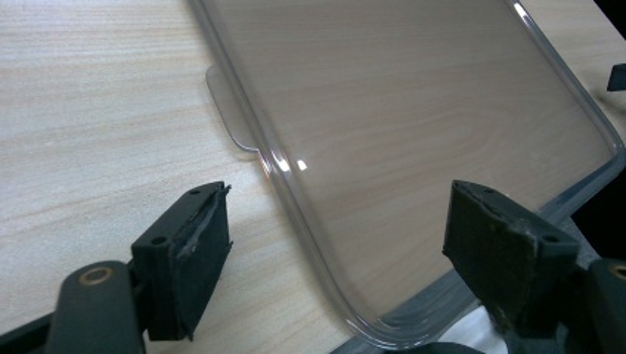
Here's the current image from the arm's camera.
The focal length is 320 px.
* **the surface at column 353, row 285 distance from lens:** 5 in
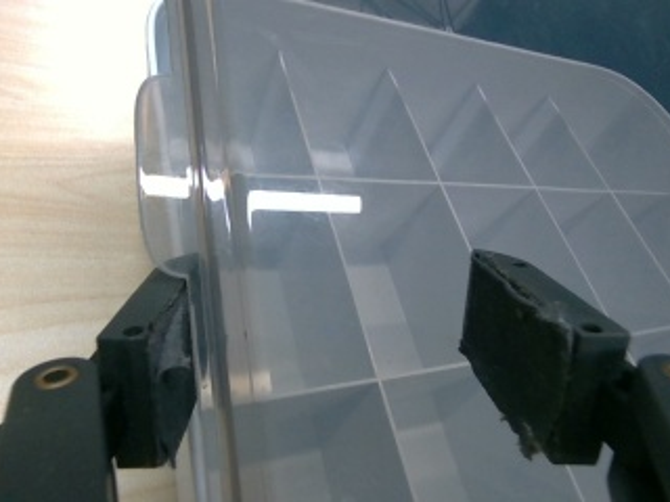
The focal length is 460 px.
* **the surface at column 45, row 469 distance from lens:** 2 in
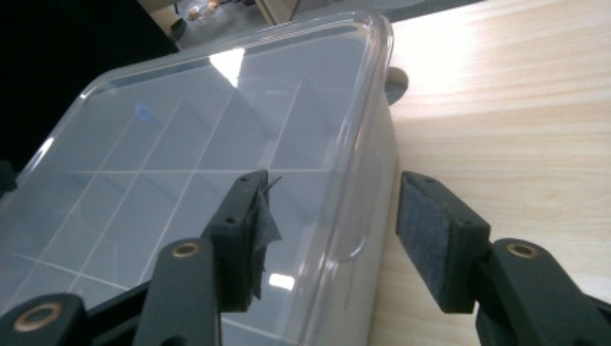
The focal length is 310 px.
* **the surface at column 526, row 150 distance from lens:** 7 in
